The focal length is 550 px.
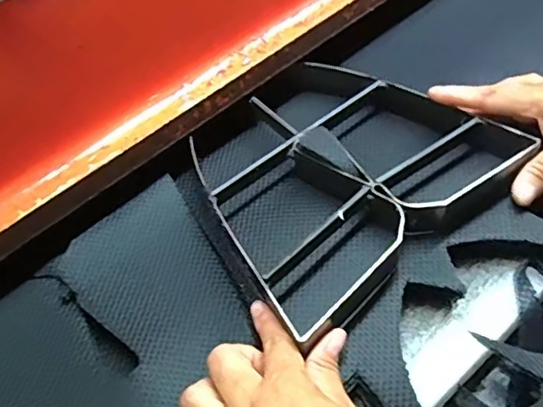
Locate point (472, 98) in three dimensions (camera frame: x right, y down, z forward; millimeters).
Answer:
(154, -81, 418)

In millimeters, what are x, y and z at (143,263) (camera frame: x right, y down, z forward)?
(-98, 46, 416)

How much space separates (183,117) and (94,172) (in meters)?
0.081

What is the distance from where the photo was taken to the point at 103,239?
429 millimetres

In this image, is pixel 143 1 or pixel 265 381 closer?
pixel 265 381

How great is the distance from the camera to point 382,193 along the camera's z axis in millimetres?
391

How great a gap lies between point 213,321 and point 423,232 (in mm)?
163

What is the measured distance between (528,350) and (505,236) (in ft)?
0.258

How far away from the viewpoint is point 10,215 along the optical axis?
0.381 metres

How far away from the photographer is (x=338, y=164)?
1.330 feet

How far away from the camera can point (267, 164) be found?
16.80 inches

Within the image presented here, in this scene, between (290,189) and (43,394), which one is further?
(290,189)

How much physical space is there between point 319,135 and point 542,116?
0.535 ft

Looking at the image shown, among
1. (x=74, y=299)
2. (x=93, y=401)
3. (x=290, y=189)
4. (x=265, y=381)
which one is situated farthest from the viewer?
(x=290, y=189)

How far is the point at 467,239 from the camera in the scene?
392 mm

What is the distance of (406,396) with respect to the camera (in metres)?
0.328

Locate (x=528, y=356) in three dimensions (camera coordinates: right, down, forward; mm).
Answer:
(172, 102, 366)

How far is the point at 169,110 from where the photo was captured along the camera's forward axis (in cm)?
42.6

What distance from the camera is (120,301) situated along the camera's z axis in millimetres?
396

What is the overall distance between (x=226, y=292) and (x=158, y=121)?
5.56 inches

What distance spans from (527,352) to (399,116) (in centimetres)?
21.6

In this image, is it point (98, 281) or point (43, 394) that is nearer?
point (43, 394)

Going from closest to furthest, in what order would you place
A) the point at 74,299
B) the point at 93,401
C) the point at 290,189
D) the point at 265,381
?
the point at 265,381, the point at 93,401, the point at 74,299, the point at 290,189
